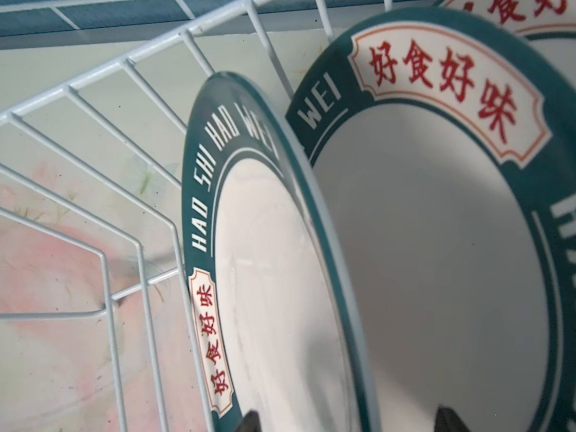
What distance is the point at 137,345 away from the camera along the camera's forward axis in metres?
0.249

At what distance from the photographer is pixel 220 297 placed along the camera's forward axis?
19.9 cm

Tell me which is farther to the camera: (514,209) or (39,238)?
(39,238)

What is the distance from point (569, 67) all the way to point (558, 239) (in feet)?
0.204

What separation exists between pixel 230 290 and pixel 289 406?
66 mm

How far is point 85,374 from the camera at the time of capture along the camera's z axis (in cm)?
25.6

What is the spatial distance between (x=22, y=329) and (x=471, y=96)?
326mm

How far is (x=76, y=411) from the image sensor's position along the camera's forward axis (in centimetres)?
25.2

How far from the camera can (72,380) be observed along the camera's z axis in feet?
0.847

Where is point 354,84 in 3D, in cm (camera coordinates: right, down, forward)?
(2.6, -4.6, 13.0)

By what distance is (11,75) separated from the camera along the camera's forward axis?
14.07 inches

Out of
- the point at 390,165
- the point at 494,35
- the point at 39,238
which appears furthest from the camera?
the point at 39,238

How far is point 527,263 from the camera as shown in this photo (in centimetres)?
8.0

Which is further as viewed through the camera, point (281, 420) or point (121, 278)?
point (121, 278)

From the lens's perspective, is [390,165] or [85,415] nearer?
[390,165]

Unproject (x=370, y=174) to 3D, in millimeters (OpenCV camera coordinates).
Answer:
(33, -15, 132)

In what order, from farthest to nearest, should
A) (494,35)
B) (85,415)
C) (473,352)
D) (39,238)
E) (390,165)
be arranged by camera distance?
(39,238)
(85,415)
(390,165)
(473,352)
(494,35)

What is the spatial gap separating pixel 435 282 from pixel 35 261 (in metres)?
0.300

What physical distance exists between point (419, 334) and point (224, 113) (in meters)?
0.102

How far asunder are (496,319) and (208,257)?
0.501ft

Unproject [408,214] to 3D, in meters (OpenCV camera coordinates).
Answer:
(0.043, 0.000, 0.117)

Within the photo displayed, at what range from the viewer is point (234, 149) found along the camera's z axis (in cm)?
14.2

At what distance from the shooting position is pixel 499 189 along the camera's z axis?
8.6 cm
